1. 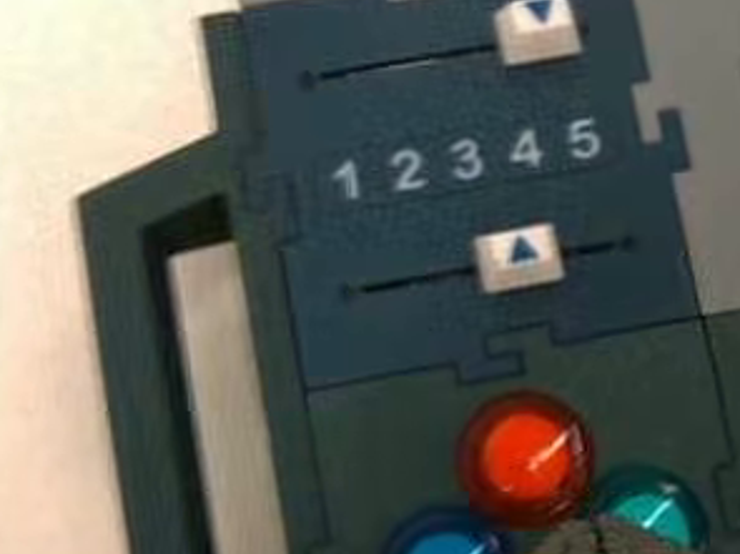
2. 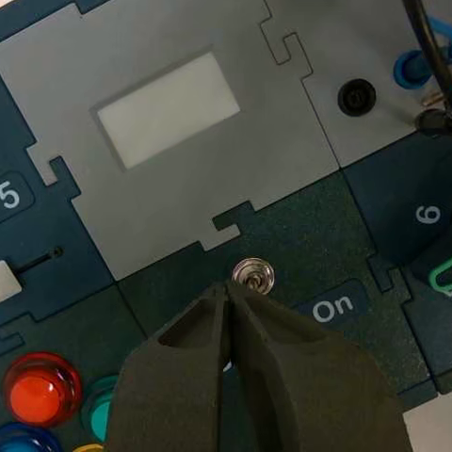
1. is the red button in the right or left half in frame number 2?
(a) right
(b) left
(b)
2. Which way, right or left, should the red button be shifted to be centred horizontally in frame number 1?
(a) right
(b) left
(b)
